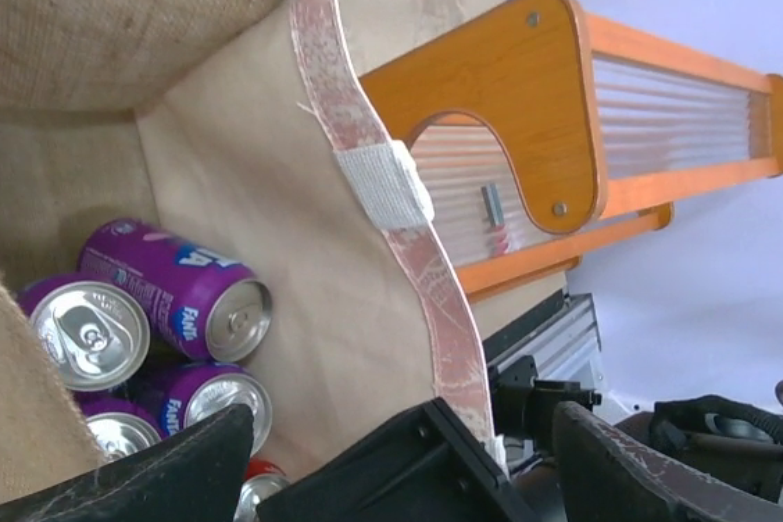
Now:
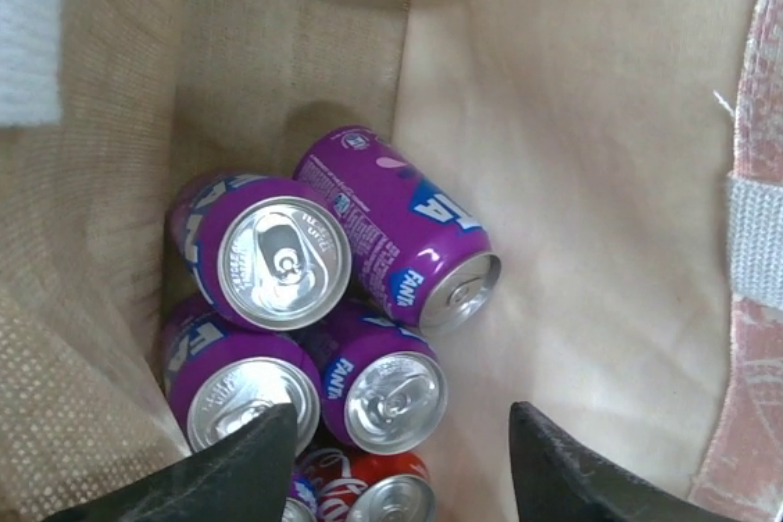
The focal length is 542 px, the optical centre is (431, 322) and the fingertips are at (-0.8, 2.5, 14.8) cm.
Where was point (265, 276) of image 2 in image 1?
[75, 350]
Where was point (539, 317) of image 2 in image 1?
[307, 316]
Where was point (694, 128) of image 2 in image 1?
[306, 130]
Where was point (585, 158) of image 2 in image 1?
[275, 182]
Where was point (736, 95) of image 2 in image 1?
[310, 101]
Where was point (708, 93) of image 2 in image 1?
[299, 106]
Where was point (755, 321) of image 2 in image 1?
[403, 245]
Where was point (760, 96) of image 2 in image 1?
[319, 98]
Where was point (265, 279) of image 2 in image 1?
[76, 352]
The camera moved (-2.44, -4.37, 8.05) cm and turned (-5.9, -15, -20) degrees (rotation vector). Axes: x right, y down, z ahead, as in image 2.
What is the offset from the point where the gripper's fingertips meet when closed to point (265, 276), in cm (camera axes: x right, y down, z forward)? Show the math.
Match in image 1: (75, 350)
Lens distortion: small
Without the rotation = (75, 350) rotated by (5.9, 15, 20) degrees = (266, 208)
Shift in y = 208 - 276 = -68 px
Pixels from centre = 208 - 322 = -114 px
Depth = (focal length × move down - pixels from centre × move ahead) / shift = (542 × (-4.37) - (-114) × 8.05) / (-68) = (-2368.54 - (-917.7)) / (-68) = -1450.84 / (-68) = 21.3 cm
Right of the camera = (x - centre x) × depth / focal length = (265 - 431) × 21.3 / 542 = -6.5 cm
Down from the camera = (y - centre y) × depth / focal length = (276 - 322) × 21.3 / 542 = -1.8 cm
From the fingertips = (right, down, depth) - fingertips = (-6.5, -1.8, 21.3) - (-0.8, 2.5, 14.8) = (-5.7, -4.3, 6.5) cm
Between the fingers? no
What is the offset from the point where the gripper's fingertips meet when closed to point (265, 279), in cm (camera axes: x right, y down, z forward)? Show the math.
Match in image 1: (76, 352)
Lens distortion: small
Without the rotation = (76, 352) rotated by (5.9, 15, 20) degrees = (267, 210)
Shift in y = 210 - 279 = -69 px
Pixels from centre = 210 - 322 = -112 px
Depth = (focal length × move down - pixels from centre × move ahead) / shift = (542 × (-4.37) - (-112) × 8.05) / (-69) = (-2368.54 - (-901.6)) / (-69) = -1466.94 / (-69) = 21.3 cm
Right of the camera = (x - centre x) × depth / focal length = (265 - 431) × 21.3 / 542 = -6.5 cm
Down from the camera = (y - centre y) × depth / focal length = (279 - 322) × 21.3 / 542 = -1.7 cm
From the fingertips = (right, down, depth) - fingertips = (-6.5, -1.7, 21.3) - (-0.8, 2.5, 14.8) = (-5.7, -4.2, 6.5) cm
Between the fingers? no
